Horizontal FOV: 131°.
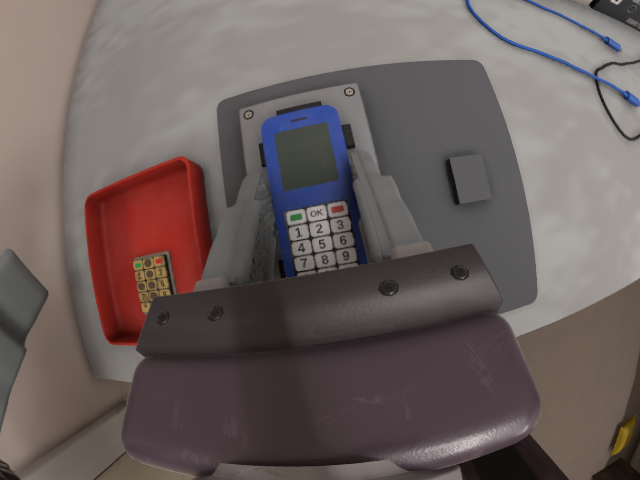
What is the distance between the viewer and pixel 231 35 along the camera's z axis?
0.193 metres

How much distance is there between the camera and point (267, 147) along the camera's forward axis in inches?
6.11

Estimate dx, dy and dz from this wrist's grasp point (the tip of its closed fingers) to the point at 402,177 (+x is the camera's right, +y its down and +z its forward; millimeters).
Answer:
(60, -11, 28)

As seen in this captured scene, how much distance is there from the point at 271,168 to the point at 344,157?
4.2cm

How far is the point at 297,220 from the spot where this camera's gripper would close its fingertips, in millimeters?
21

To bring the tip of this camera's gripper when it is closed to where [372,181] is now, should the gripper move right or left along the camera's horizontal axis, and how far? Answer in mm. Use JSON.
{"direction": "right", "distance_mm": 27}

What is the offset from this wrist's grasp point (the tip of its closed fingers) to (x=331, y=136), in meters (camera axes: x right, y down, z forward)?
(0.012, -0.028, 0.001)

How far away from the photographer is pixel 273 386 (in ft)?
0.160

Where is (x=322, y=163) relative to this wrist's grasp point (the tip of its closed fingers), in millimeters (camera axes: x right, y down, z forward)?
(7, -12, 2)

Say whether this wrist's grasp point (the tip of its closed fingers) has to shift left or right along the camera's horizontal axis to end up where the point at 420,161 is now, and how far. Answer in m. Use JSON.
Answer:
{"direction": "right", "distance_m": 0.074}

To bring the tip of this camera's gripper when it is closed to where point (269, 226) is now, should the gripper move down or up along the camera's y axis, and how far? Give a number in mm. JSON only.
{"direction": "down", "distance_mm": 24}

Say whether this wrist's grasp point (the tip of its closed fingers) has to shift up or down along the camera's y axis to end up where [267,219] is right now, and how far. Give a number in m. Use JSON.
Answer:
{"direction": "down", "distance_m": 0.020}

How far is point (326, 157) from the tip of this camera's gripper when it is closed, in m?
0.018

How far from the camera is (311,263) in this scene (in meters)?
0.153

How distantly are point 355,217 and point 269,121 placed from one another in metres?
0.077

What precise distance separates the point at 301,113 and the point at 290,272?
0.305ft

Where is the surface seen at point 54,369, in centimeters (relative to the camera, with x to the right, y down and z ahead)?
(-26.5, 12.9, 16.6)

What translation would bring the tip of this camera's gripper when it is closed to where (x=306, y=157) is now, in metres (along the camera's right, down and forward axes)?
(-0.002, -0.016, 0.003)

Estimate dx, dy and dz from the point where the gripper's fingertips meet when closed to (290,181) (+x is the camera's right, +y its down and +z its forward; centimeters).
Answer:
(-1.1, -0.2, 0.4)

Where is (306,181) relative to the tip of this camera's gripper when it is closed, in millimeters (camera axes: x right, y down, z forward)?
(-2, -2, 3)
